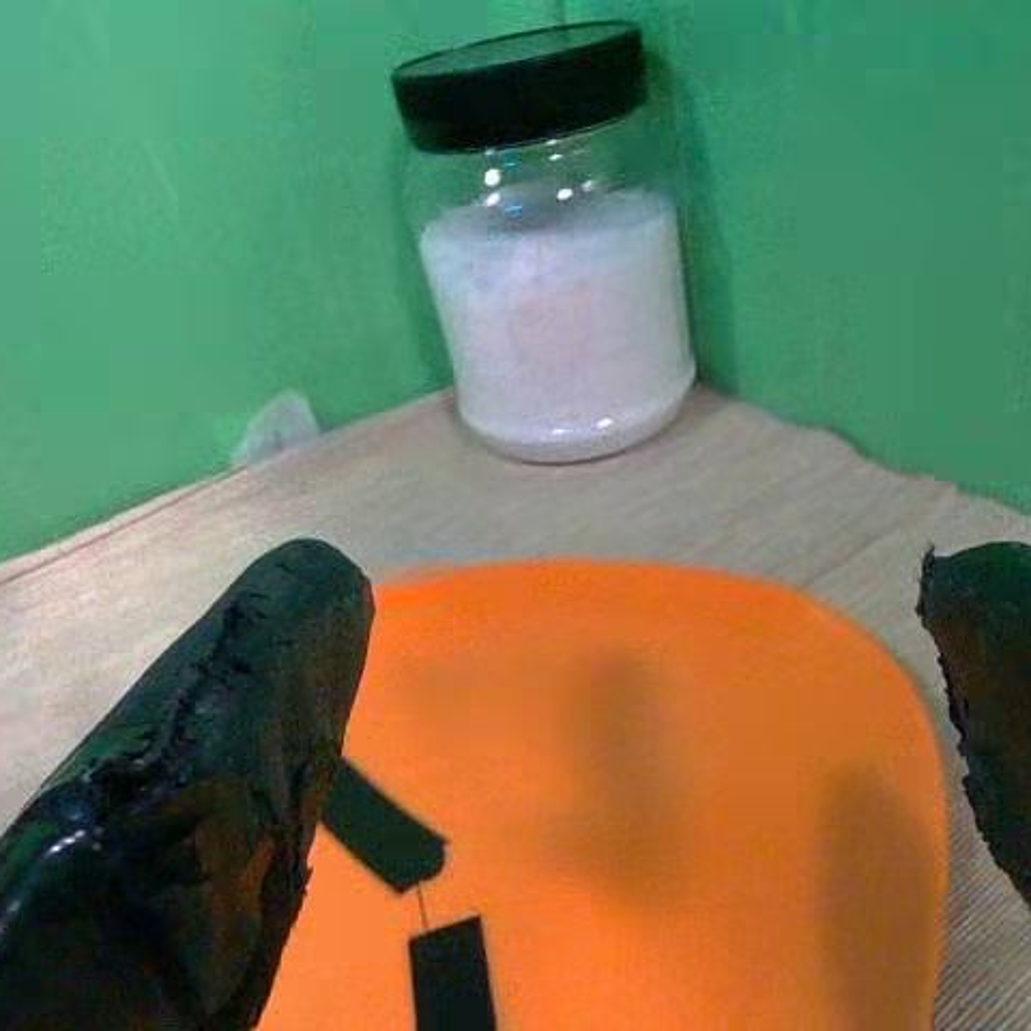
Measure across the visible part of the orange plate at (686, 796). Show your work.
True size ~ 14.1 cm
Edges: (391, 796), (941, 796)
Size in pixels = 941 - 391 = 550 px
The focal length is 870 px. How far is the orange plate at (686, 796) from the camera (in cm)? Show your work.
Depth = focal length * true size / size in pixels = 870 * 14.1 / 550 = 22.3 cm
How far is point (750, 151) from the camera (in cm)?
32.5
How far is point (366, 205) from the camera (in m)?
0.392
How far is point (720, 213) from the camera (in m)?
0.353
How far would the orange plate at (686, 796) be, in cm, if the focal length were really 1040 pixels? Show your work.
Depth = focal length * true size / size in pixels = 1040 * 14.1 / 550 = 26.7 cm
